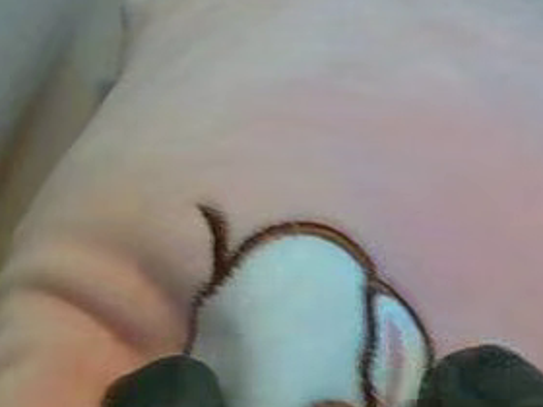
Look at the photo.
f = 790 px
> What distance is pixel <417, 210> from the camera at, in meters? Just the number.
0.145
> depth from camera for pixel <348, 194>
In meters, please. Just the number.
0.142
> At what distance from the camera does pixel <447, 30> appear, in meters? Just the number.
0.229
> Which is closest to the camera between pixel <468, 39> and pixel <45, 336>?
pixel <45, 336>
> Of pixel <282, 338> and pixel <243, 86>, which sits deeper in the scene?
pixel <243, 86>
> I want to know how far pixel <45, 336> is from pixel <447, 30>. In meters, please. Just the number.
0.149
